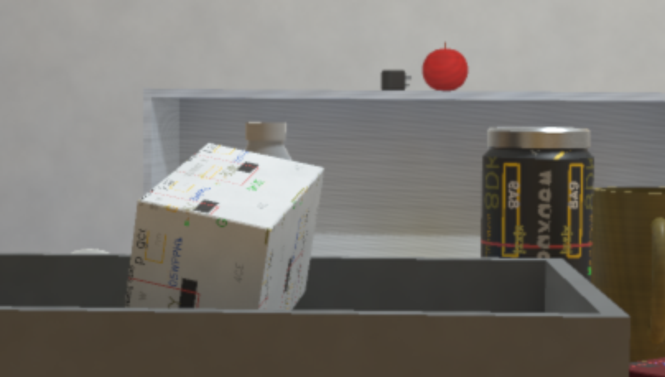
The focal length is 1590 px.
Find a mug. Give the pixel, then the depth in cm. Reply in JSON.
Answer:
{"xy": [659, 265], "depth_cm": 93.2}

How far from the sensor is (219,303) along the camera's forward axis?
74.6 centimetres

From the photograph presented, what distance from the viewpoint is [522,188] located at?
3.537 feet

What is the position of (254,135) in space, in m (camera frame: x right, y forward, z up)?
(-0.057, 1.158, 0.038)

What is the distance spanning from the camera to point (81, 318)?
0.677 m

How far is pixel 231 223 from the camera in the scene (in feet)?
2.410

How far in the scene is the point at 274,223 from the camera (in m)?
0.740

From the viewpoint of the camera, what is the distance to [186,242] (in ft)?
2.434

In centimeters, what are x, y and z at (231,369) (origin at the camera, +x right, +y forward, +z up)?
(-4.3, 67.6, -7.7)

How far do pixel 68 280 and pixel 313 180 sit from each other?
0.192 m

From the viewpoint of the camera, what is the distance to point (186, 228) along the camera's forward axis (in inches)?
29.13

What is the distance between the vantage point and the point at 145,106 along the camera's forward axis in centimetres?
247.5
